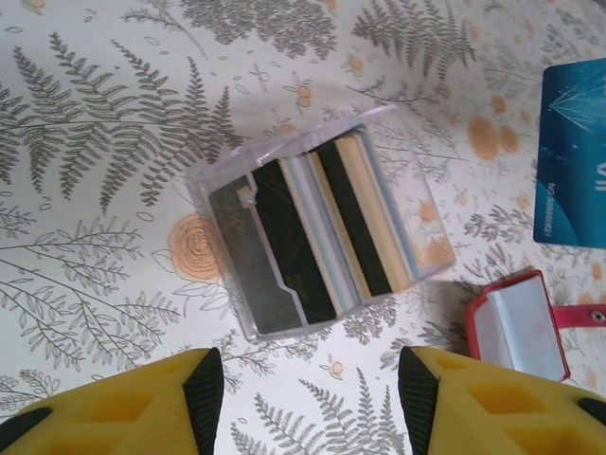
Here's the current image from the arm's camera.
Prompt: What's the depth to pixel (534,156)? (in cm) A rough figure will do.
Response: 40

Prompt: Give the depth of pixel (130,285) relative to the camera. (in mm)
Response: 194

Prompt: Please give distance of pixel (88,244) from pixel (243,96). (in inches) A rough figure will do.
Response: 5

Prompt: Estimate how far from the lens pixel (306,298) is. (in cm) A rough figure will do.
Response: 19

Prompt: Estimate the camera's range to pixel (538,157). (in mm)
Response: 174

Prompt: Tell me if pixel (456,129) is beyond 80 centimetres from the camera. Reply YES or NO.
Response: NO

